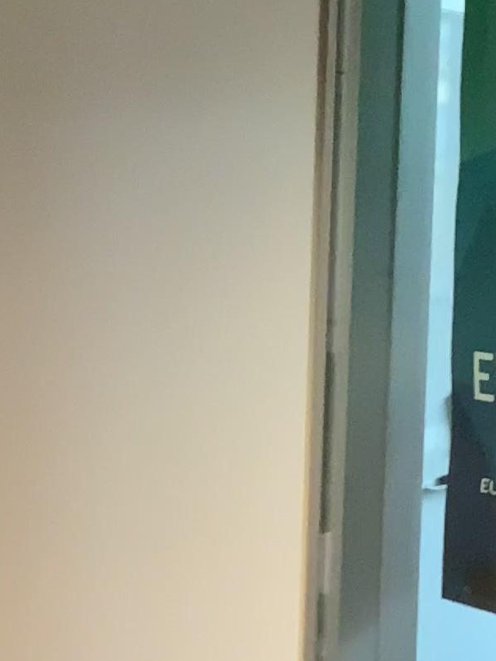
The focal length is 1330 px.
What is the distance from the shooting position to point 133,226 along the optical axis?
0.99 m

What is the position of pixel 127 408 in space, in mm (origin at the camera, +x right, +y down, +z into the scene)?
(-89, 57, 1006)

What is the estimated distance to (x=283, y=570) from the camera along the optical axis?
0.90 meters

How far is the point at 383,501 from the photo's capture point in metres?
0.90

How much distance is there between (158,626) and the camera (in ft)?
3.26

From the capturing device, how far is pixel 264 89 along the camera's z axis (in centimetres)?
89

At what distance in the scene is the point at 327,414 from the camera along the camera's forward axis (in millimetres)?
876

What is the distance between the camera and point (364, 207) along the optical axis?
0.86 meters

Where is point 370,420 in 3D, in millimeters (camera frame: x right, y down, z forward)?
(81, 59, 881)

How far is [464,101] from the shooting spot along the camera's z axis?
2.99ft

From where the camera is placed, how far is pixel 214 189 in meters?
0.93
